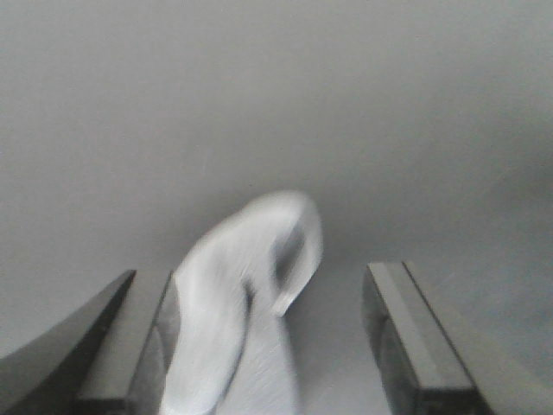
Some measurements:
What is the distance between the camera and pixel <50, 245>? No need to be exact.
315 mm
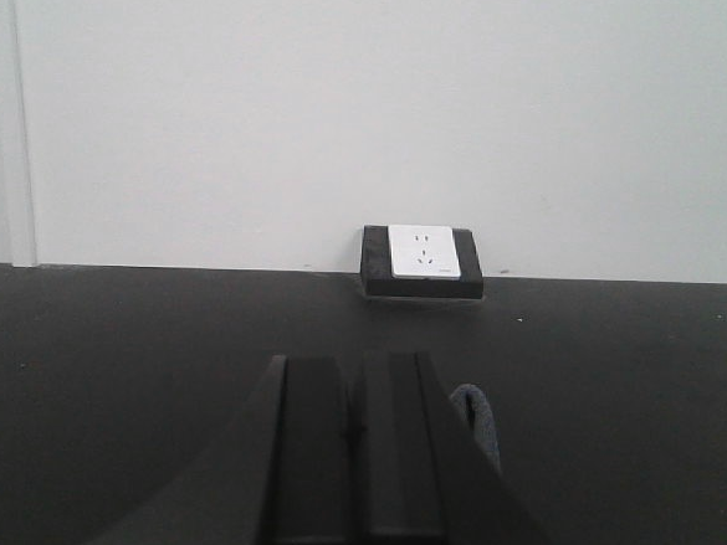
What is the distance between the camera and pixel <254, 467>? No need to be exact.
82 mm
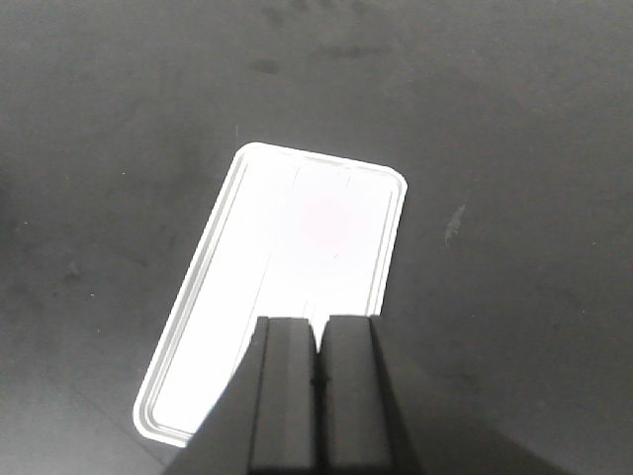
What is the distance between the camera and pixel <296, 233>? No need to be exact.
394 mm
